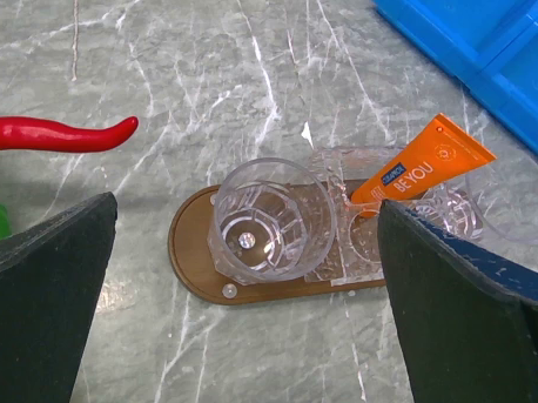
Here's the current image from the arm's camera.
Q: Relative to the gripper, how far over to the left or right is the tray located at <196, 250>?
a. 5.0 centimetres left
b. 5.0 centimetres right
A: a. 5.0 centimetres left
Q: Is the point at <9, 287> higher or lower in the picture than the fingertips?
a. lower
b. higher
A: a. lower
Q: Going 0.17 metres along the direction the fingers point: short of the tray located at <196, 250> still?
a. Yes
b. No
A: b. No
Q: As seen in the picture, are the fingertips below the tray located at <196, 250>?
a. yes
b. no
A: b. no
